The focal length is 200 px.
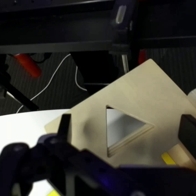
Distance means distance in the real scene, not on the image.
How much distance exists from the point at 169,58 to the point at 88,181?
3.992ft

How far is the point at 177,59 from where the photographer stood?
46.40 inches

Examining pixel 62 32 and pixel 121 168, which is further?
pixel 62 32

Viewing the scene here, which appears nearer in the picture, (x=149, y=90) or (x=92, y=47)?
(x=149, y=90)

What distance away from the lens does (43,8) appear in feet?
0.754

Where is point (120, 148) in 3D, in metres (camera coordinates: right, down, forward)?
(0.019, 0.042, 0.169)

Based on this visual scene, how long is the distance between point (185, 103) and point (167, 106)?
0.015 metres

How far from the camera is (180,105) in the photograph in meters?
0.174

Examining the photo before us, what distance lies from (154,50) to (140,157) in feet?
3.833

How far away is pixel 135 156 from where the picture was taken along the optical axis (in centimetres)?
16.6

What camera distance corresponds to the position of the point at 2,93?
0.998 ft

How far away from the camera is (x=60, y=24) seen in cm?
22.8

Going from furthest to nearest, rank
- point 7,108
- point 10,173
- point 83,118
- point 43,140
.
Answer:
point 7,108 > point 83,118 > point 43,140 > point 10,173

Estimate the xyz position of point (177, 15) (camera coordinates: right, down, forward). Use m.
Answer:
(0.078, -0.080, 0.200)

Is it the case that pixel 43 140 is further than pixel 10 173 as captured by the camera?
Yes

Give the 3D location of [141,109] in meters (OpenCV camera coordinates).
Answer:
(0.038, 0.010, 0.178)

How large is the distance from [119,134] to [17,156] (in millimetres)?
222

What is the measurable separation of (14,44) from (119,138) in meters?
0.195

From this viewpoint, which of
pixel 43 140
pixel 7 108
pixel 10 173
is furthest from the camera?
pixel 7 108

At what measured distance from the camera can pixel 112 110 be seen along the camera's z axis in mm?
325

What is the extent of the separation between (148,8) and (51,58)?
4.119 feet

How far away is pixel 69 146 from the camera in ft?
0.357

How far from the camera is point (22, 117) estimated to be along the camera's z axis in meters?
0.350
